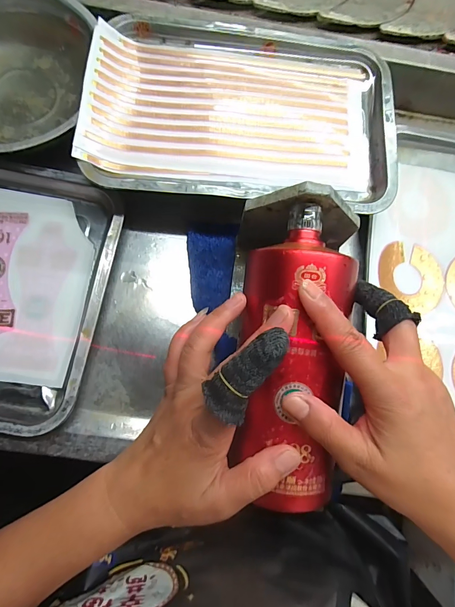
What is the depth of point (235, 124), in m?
0.329
